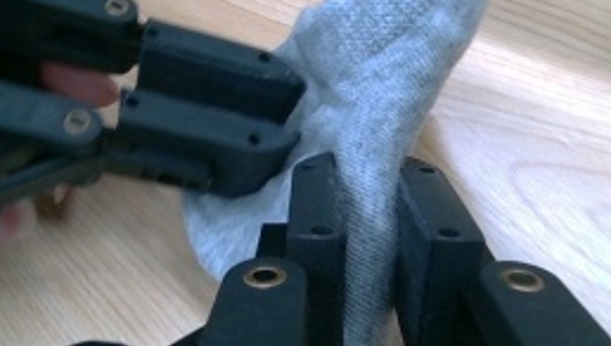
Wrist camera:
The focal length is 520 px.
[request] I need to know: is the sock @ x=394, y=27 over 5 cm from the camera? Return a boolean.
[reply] True
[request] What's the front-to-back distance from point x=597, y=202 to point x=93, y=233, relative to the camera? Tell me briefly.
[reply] by 3.7 cm
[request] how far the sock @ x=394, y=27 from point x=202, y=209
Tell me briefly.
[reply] About 5.8 cm.
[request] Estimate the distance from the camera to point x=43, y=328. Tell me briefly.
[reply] The camera is 14.4 cm from point x=43, y=328.
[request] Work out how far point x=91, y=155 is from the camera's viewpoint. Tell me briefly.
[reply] About 10.7 cm from the camera.
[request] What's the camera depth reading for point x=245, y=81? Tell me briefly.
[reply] Point x=245, y=81 sits about 11.1 cm away.
